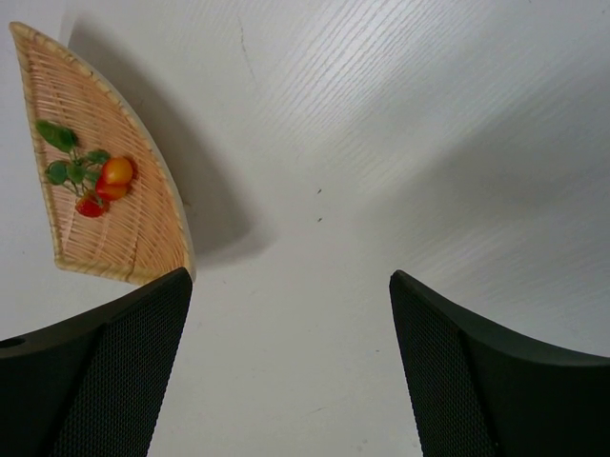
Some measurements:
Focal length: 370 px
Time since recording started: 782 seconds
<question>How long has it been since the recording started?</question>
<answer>It has been 782 seconds since the recording started.</answer>
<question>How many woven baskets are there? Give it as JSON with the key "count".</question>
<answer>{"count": 1}</answer>
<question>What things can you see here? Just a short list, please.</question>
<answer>Woven basket, small red and orange produce, green leaves, dark gripper fingers, pale surface.</answer>
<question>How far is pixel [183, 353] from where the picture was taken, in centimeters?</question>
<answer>approx. 43.6cm</answer>
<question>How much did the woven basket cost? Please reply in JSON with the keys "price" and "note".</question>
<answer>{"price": null, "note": "The photo doesn't show what the basket cost."}</answer>
